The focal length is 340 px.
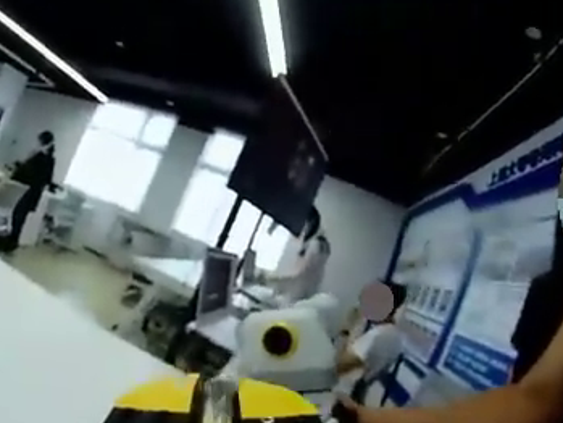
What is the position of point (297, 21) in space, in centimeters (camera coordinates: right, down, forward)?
(18.3, -147.8, 239.6)

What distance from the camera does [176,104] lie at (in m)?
4.355

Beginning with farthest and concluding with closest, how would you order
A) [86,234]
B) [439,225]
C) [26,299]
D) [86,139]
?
[86,139] > [86,234] > [439,225] > [26,299]

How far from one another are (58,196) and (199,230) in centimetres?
191.8

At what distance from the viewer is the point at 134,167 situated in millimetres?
4608

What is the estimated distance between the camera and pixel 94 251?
14.099 feet

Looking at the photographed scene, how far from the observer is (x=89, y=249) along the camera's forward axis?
14.128 feet

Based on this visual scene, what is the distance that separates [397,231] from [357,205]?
65.6 cm

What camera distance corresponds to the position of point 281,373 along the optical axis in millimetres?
234

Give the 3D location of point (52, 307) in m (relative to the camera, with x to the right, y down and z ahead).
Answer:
(-0.644, 0.281, 0.790)

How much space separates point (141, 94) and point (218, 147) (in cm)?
139.2

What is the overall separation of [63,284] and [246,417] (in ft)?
11.138

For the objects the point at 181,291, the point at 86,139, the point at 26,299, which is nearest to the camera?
the point at 26,299

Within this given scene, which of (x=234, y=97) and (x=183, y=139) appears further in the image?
(x=183, y=139)

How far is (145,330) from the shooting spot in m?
2.190

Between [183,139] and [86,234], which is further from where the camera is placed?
[183,139]

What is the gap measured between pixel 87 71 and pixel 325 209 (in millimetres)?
3817

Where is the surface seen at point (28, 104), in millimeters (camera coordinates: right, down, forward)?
(-4409, -1982, 4632)

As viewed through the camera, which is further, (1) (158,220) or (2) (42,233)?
(1) (158,220)

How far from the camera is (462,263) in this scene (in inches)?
94.29

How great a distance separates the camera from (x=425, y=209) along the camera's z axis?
12.474 ft

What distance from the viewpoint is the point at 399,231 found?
4431mm

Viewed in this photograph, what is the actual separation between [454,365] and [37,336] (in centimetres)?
219.6
